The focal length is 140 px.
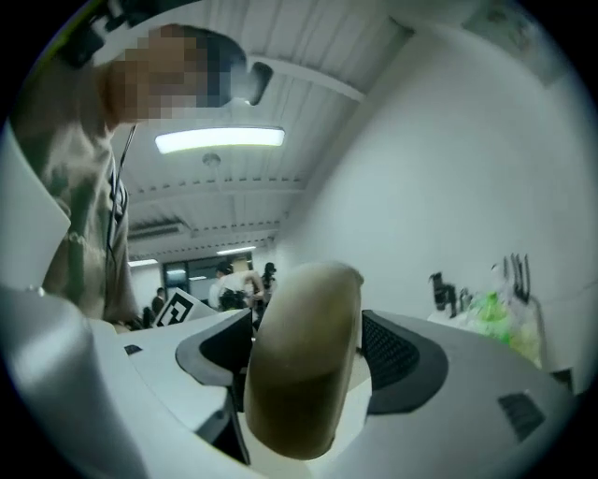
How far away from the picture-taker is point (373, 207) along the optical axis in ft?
4.171

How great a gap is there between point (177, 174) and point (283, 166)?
159.9cm

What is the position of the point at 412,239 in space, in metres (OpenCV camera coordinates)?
(0.882, -0.024, 0.962)

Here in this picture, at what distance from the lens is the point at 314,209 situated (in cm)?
229.7

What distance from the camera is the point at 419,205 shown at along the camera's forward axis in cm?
87.0

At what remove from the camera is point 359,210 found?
56.80 inches

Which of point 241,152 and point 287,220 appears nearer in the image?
point 241,152

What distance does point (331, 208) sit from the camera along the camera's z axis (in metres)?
1.886

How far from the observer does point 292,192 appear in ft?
8.106

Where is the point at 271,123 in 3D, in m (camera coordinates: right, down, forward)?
(-0.349, -1.363, 1.304)

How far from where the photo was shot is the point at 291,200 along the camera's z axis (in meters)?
3.138

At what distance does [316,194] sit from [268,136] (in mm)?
1204

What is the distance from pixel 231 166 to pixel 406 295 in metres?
2.584

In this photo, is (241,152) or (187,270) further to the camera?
(187,270)

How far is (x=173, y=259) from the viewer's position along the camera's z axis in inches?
146.73

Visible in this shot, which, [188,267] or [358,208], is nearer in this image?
[358,208]

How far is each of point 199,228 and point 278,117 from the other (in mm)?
3221
